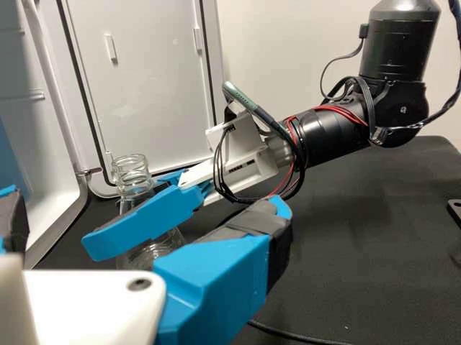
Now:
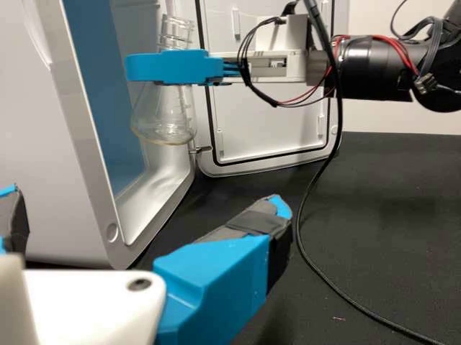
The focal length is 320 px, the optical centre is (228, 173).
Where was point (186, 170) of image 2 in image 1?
[76, 192]
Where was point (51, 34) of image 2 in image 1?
out of view
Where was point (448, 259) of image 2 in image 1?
[299, 249]
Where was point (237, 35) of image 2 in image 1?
[113, 59]
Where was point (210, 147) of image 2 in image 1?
[100, 169]
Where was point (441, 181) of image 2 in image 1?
[308, 181]
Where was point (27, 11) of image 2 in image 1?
out of view
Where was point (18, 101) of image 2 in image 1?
out of view
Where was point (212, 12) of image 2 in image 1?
[83, 38]
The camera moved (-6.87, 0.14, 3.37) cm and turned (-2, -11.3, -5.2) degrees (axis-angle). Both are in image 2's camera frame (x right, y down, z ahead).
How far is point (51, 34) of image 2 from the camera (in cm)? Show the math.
Match in image 1: out of view, so can't triangulate
Depth ~ 23.0 cm
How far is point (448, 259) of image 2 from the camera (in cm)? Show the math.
Match in image 1: (299, 249)
Lens distortion: too large to triangulate
Depth ~ 31.8 cm
